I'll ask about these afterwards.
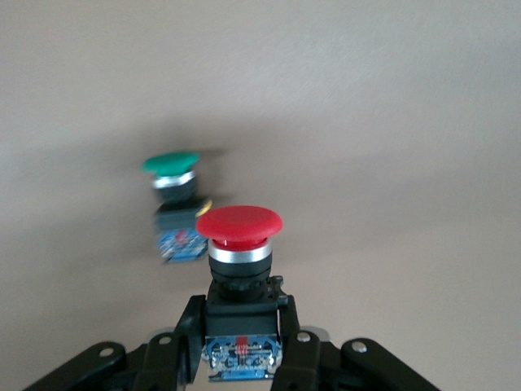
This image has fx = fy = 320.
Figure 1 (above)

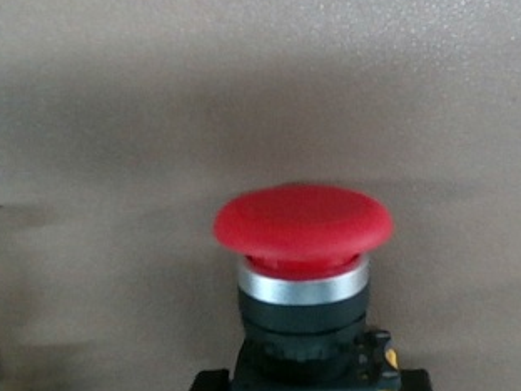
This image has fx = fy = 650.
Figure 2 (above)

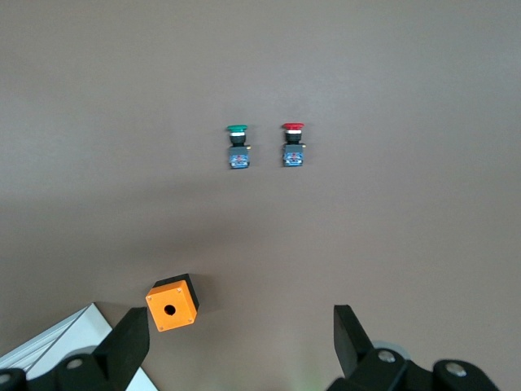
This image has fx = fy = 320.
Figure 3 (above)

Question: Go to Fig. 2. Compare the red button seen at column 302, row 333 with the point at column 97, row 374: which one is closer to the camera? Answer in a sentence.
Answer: The closer one is the red button seen at column 302, row 333.

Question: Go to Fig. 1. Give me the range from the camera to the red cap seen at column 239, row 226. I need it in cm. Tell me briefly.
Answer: Maybe 14.2 centimetres.

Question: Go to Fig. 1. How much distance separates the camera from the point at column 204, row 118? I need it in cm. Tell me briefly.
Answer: 23.6 centimetres, roughly.

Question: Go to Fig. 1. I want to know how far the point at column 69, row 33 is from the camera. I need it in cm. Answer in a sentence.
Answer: The point at column 69, row 33 sits about 21.6 centimetres away.

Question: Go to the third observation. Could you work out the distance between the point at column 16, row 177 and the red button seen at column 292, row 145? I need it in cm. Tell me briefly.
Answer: About 53.7 centimetres apart.

